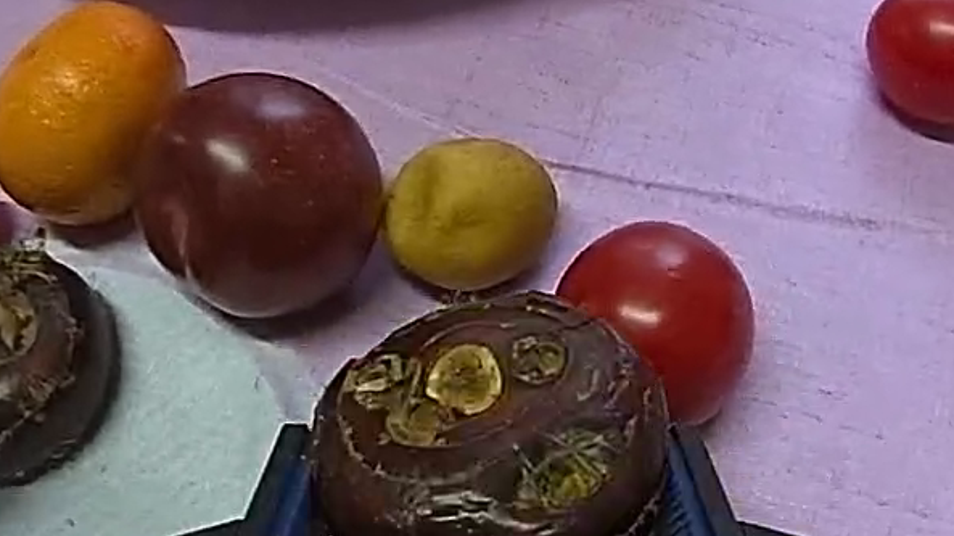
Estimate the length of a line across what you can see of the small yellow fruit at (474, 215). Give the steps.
True span ≈ 2.7 cm
Endpoints: (385, 215), (555, 215)
Span in pixels = 555 - 385 = 170 px
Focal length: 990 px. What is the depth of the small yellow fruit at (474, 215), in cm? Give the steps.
Depth = focal length · true span / span in pixels = 990 · 2.7 / 170 = 15.7 cm
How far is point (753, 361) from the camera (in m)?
0.157
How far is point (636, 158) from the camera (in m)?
0.186
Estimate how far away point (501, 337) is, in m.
0.118
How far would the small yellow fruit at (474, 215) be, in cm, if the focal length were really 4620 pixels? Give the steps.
Depth = focal length · true span / span in pixels = 4620 · 2.7 / 170 = 73.4 cm
